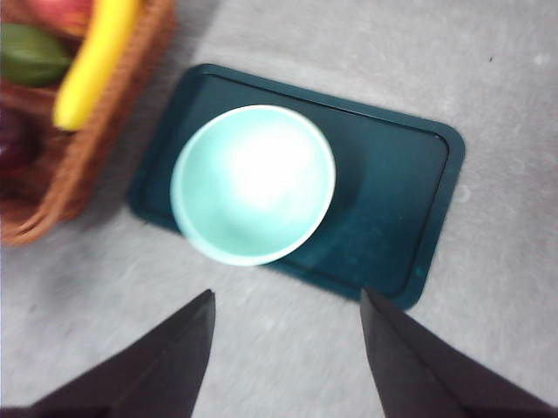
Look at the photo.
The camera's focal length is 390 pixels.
Input: Is the statement 'the yellow banana located at (115, 16) is to the right of the gripper, as the camera sees it' false or true?
Output: false
Input: If you covered the half of the photo that doesn't show the yellow banana located at (115, 16), which half would stay visible, left or right?
Output: left
Input: Relative to the dull green fruit located at (36, 60), is a leftward gripper move in the camera view a move away from or toward it?
Output: toward
